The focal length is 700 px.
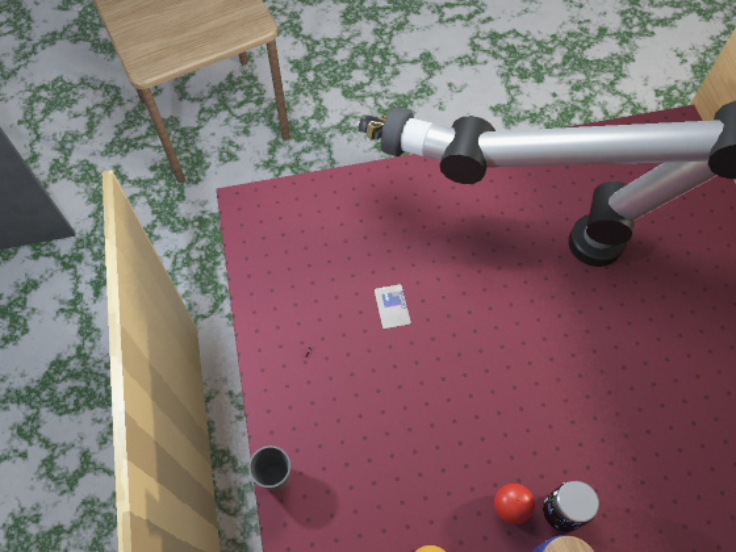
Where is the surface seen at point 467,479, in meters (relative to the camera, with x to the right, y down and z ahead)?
(0.169, 0.347, 1.197)

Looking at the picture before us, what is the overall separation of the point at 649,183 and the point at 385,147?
1.457 feet

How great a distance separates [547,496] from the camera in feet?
3.862

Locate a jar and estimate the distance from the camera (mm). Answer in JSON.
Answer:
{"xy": [571, 506], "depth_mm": 1083}

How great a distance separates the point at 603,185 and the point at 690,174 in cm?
19.2

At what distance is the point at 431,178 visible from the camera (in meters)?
1.492

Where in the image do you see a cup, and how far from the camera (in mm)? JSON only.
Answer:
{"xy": [270, 468], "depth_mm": 1199}

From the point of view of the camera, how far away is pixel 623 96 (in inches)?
96.81

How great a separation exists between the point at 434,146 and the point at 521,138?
5.72 inches

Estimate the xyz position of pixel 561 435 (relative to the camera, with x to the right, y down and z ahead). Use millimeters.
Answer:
(337, 279, 1233)

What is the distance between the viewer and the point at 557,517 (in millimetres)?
1102

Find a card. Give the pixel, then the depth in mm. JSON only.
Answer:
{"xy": [392, 306], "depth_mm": 1350}

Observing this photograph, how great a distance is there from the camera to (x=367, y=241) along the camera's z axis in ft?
4.659

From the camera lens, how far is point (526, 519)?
3.707 feet

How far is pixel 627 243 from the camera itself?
1416 millimetres

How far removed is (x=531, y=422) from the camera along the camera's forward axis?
1244 mm
